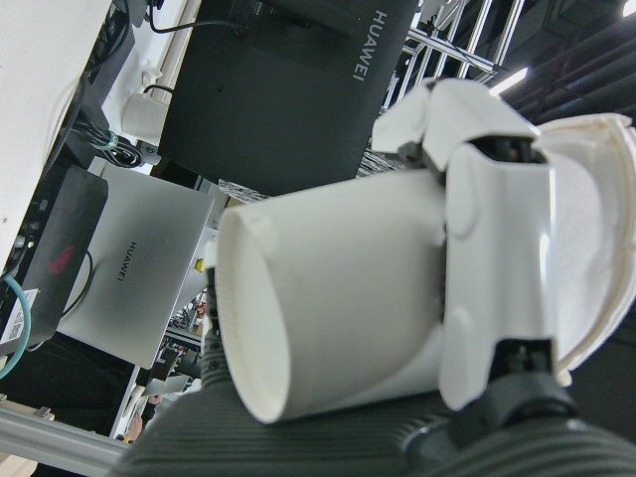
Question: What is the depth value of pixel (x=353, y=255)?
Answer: That's 98 mm.

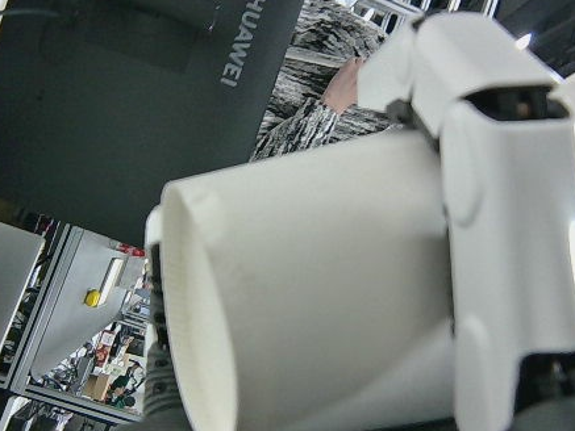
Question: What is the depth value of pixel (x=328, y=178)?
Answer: That's 102 mm.

